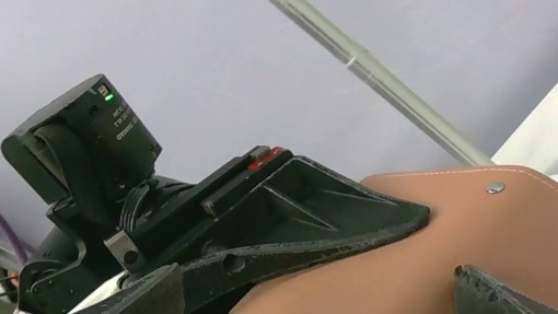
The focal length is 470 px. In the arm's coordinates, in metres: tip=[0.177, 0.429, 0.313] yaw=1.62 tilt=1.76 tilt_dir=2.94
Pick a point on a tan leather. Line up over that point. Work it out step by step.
Tan leather: at (525, 232)
Where the gripper would land: (360, 300)
Error right in the picture ≈ 0.048 m
Error up in the picture ≈ 0.015 m
Picture right, in the arm's axes = (cos(yaw), sin(yaw)) = (cos(1.62), sin(1.62)) = (-0.049, 0.999)
Picture up, in the arm's axes = (-sin(yaw), cos(yaw)) = (-0.999, -0.049)
Move = error right * picture right + error up * picture up = 0.048 * (-0.049, 0.999) + 0.015 * (-0.999, -0.049) = (-0.017, 0.047) m
Goal = tip + move = (0.177, 0.429) + (-0.017, 0.047) = (0.160, 0.476) m
Distance to move = sqrt((-0.017)^2 + 0.047^2) = 0.050 m
Already lined up (within 0.02 m)? 0.050 >= 0.02, so no
